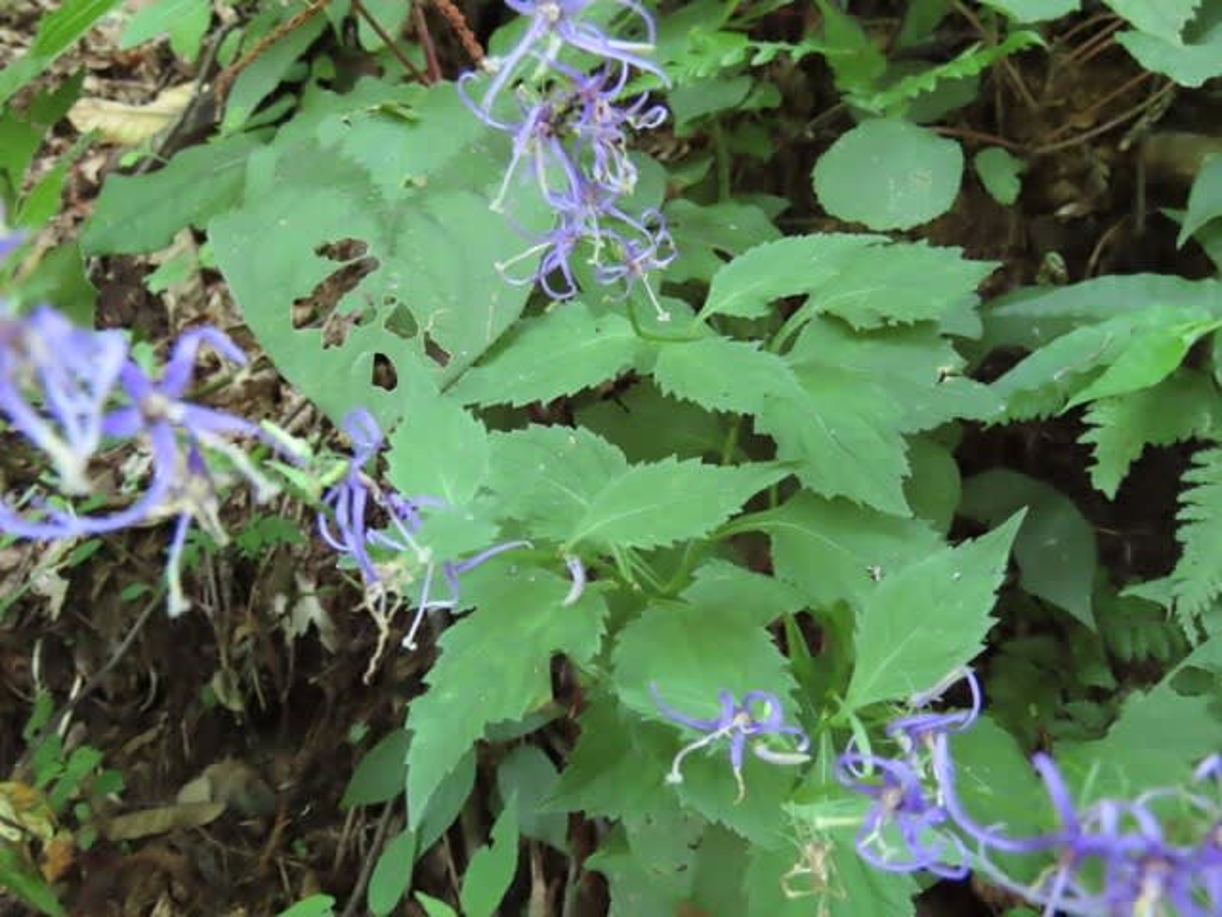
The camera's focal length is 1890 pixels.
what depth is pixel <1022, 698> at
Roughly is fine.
About 43 centimetres

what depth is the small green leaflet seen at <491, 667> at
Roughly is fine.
About 31 centimetres

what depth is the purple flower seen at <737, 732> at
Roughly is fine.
About 29 centimetres

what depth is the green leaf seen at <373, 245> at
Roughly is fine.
About 42 centimetres

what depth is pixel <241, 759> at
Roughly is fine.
About 51 centimetres

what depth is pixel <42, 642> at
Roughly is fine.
About 53 centimetres

